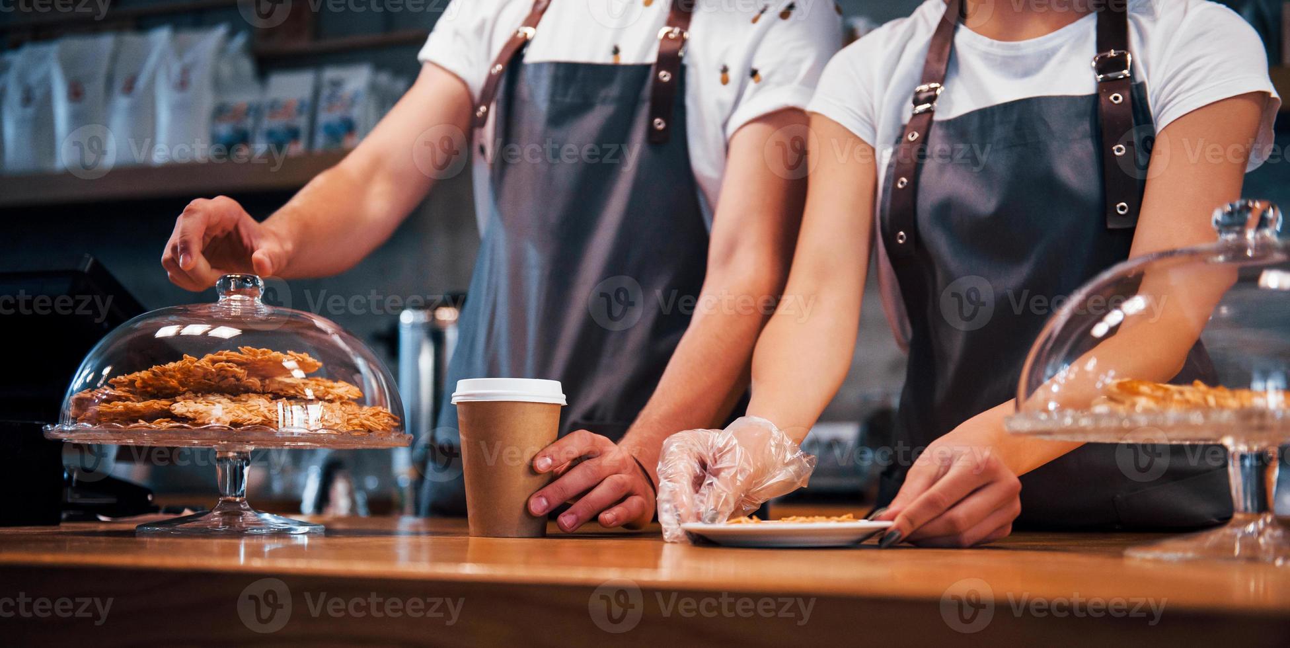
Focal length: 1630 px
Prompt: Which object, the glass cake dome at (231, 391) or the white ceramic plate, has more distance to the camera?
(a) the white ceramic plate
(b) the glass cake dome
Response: b

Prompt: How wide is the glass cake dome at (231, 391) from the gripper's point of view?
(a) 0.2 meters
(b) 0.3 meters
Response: b

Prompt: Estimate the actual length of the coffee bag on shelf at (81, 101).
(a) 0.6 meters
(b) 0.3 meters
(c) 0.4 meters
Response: b

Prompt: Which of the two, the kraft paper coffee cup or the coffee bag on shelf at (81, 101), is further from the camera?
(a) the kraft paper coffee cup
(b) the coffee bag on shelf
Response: b

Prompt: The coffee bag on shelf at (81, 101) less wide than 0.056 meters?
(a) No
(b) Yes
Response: a

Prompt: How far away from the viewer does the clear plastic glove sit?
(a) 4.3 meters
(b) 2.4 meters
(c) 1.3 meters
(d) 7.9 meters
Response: c

